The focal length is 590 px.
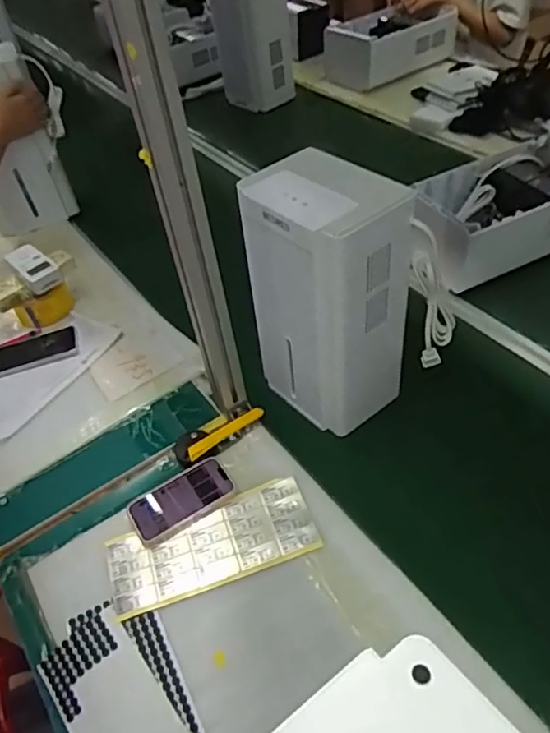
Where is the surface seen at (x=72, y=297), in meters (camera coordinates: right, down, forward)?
(-0.404, -0.138, 1.175)

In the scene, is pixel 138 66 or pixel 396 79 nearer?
pixel 138 66

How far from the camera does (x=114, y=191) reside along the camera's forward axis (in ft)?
4.581

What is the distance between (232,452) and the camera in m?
0.877

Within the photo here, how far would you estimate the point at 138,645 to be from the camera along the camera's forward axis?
0.701 m

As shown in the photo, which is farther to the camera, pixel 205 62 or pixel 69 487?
pixel 205 62

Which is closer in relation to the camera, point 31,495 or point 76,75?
point 31,495

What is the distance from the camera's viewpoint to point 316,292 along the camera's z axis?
2.394 ft

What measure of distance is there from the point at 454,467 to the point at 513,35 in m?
1.499

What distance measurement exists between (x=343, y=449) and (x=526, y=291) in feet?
1.440

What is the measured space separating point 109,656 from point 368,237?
0.583m

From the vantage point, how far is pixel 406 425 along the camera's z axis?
99.4 cm

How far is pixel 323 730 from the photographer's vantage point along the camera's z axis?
318mm

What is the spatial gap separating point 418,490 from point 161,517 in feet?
1.366

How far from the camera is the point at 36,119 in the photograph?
1.231 metres

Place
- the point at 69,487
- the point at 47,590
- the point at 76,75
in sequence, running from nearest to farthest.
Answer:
the point at 47,590 < the point at 69,487 < the point at 76,75

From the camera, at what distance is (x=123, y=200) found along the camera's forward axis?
4.605 feet

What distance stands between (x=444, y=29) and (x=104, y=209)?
1.139 metres

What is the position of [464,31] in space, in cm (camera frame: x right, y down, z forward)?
(56.1, -98.9, 180.5)

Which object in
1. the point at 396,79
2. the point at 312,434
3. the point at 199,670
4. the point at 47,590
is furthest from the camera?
the point at 396,79

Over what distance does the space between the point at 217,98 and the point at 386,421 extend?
1358 mm

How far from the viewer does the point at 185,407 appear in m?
0.959

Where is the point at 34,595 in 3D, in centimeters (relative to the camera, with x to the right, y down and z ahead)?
(-32.0, 30.4, 76.3)
